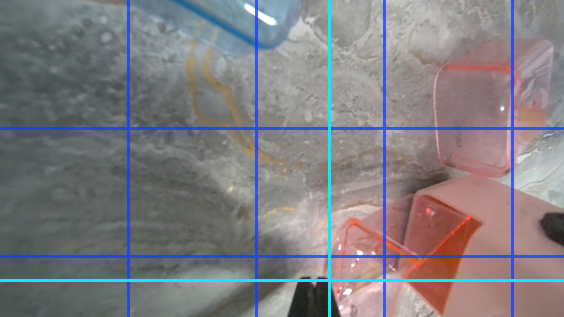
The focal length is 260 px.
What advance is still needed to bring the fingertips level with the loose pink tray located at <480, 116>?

0.053 m

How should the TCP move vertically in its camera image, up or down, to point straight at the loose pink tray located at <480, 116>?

up

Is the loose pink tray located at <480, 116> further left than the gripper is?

nope

